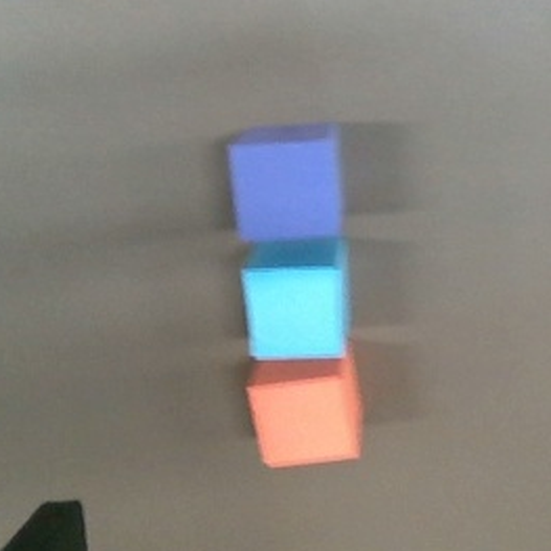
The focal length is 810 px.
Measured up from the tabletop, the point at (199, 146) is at 0 mm.
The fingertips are 393 mm off the tabletop.
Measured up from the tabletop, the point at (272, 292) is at 57 mm.
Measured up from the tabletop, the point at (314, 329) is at 57 mm.
